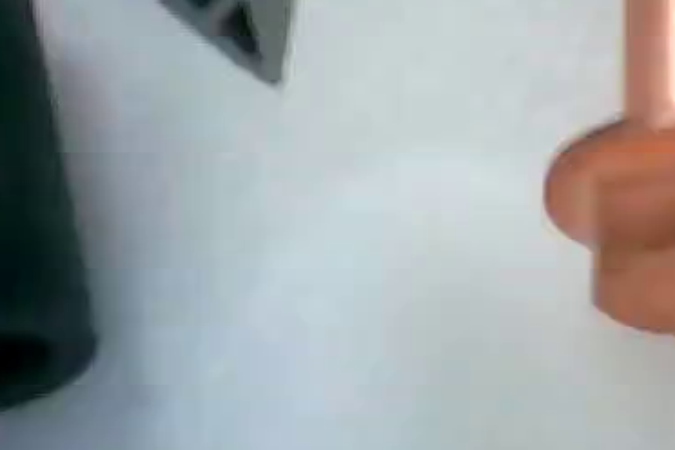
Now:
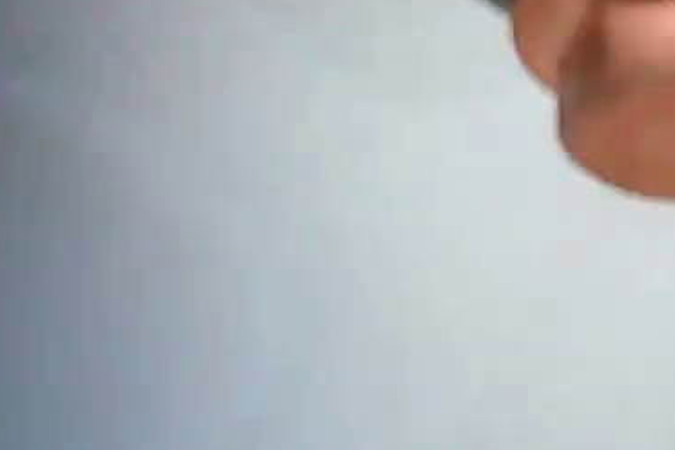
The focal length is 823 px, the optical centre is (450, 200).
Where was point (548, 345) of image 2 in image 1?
[378, 338]
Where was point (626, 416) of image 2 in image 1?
[501, 407]
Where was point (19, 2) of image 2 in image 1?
out of view
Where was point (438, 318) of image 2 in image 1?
[239, 332]
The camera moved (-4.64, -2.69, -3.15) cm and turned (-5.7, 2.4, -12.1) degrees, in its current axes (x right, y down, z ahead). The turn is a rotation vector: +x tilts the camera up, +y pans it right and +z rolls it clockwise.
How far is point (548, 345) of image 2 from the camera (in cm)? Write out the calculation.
Same point in image 1: (378, 338)
Lens distortion: small
Corrected for the turn = (378, 338) rotated by (5.7, -2.4, 12.1) degrees = (326, 234)
Disparity in x = 326 - 548 = -222 px
Pixels from centre = 326 - 450 = -124 px
Depth = (focal length * move right - pixels from centre * move ahead) / disparity = (823 * (-4.64) - (-124) * (-3.15)) / (-222) = (-3818.72 - 390.6) / (-222) = -4209.32 / (-222) = 19.0 cm
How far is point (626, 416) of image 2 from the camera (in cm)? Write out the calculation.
Same point in image 1: (501, 407)
Lens distortion: small
Corrected for the turn = (501, 407) rotated by (5.7, -2.4, 12.1) degrees = (431, 325)
Disparity in x = 431 - 626 = -195 px
Pixels from centre = 431 - 450 = -19 px
Depth = (focal length * move right - pixels from centre * move ahead) / disparity = (823 * (-4.64) - (-19) * (-3.15)) / (-195) = (-3818.72 - 59.85) / (-195) = -3878.57 / (-195) = 19.9 cm
